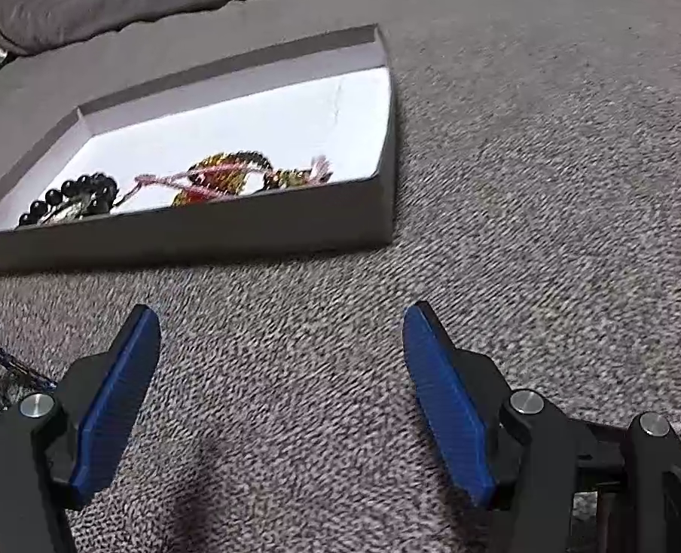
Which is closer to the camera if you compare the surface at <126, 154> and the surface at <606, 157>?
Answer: The surface at <606, 157> is closer.
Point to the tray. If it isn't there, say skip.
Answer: <178, 244>
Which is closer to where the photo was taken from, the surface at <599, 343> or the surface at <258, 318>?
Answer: I'd say the surface at <599, 343>.
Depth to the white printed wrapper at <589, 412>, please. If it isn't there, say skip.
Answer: skip
